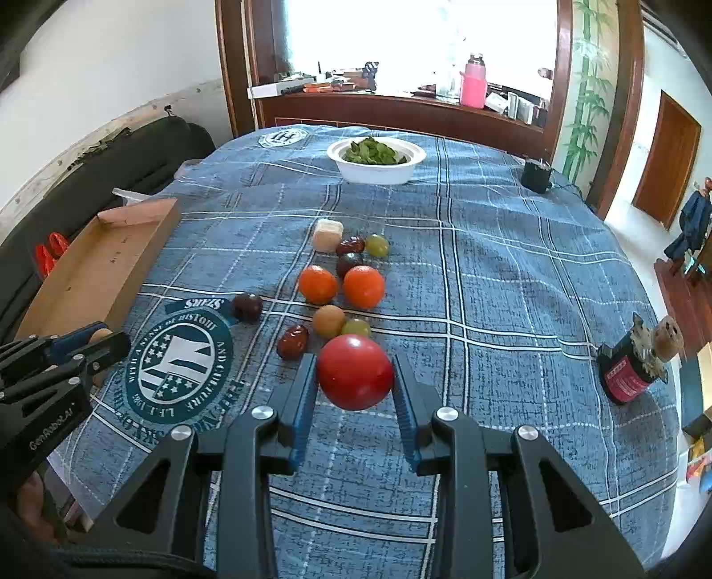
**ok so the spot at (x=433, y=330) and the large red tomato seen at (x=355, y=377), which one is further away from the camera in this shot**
The spot at (x=433, y=330) is further away.

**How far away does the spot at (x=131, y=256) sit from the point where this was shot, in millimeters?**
Estimated at 293 mm.

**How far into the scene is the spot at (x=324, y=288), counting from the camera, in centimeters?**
Somewhere near 22.4 cm.

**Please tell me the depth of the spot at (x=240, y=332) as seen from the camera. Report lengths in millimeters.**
It's about 219 mm away.

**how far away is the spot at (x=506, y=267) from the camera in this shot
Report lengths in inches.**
The camera is 10.3 in from the spot at (x=506, y=267).

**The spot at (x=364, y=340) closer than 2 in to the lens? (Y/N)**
N

